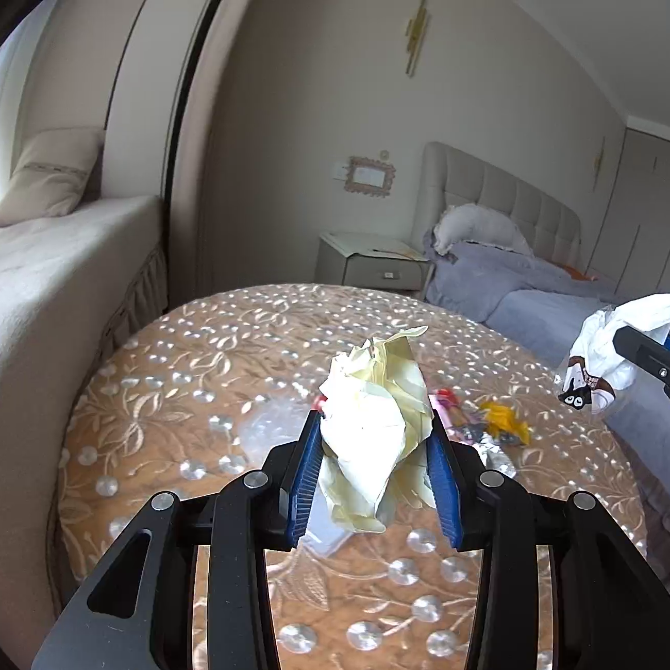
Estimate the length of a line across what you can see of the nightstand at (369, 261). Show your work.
True span ≈ 56.9 cm
Endpoints: (318, 254), (430, 271)
Span in the image = √((430 - 318)² + (271 - 254)²) = 113 px
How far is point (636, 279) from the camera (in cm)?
241.1
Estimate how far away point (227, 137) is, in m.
1.073
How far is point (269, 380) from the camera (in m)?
0.367
